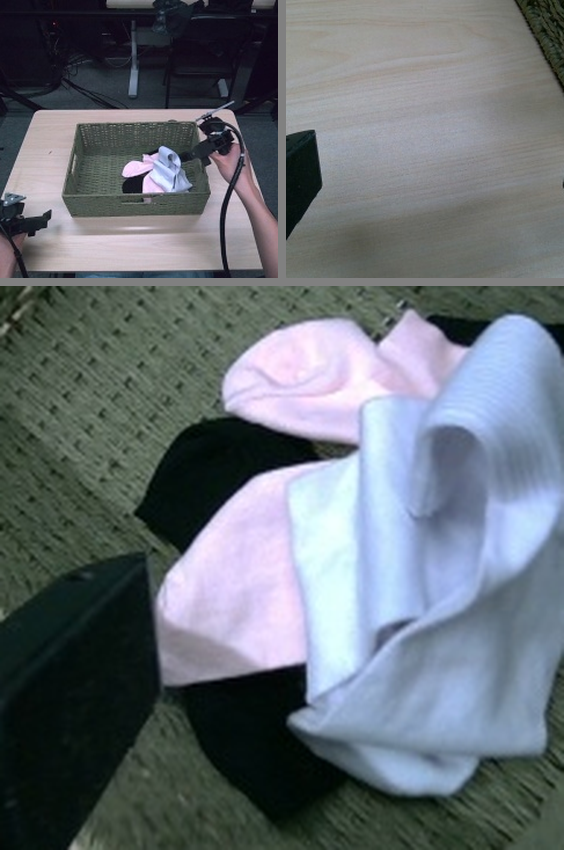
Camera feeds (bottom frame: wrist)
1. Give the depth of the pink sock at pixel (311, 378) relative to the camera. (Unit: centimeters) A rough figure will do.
Roughly 29 cm.
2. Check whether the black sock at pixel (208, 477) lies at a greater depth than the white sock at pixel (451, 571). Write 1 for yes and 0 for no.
1
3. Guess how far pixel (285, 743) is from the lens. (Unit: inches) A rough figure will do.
10 in from the camera.
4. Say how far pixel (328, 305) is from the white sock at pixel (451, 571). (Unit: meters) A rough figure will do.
Roughly 0.17 m in a straight line.
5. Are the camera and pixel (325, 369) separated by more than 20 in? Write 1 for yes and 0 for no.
0
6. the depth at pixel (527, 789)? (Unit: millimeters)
It's 228 mm away.
